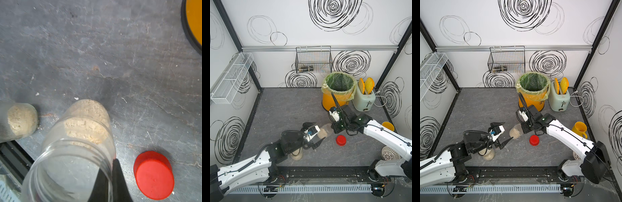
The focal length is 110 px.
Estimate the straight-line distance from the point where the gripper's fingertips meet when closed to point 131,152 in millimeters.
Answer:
158

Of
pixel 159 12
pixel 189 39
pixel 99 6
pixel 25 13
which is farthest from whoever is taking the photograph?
pixel 25 13

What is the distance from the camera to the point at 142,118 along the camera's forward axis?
0.231m

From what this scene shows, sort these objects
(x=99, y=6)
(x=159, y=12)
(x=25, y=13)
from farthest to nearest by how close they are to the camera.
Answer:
(x=25, y=13)
(x=99, y=6)
(x=159, y=12)

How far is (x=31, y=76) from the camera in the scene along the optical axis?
1.076ft

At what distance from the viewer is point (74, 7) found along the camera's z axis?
0.300 metres

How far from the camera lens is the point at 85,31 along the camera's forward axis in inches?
11.23

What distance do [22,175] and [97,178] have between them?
347 mm

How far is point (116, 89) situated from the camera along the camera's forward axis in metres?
0.252

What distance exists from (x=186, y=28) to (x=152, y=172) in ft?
0.859

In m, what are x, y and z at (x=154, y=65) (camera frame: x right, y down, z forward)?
(0.113, -0.069, 0.230)

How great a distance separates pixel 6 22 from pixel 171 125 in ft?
1.754

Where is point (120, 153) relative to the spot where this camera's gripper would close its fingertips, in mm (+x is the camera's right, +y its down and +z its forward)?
(34, 56, 145)

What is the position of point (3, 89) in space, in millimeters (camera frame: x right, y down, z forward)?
(-288, -32, 358)

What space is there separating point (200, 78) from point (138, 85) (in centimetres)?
11.5

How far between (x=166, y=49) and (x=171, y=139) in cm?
17.2

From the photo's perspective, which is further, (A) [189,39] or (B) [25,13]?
(B) [25,13]

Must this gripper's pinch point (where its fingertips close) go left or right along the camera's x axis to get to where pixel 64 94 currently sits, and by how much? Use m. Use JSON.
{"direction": "left", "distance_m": 0.098}

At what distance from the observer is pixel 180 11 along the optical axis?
8.64 inches

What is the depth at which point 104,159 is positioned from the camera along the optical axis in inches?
3.47

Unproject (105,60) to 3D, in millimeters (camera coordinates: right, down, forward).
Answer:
(12, -89, 264)

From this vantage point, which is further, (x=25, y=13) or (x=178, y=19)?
(x=25, y=13)

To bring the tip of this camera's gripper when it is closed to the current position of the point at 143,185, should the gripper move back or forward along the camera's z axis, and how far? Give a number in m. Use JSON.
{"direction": "forward", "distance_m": 0.101}

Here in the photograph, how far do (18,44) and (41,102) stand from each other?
0.600ft

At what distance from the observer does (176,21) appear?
0.725 ft

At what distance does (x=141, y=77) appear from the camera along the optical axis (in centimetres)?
23.7

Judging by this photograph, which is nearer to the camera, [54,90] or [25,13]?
[54,90]
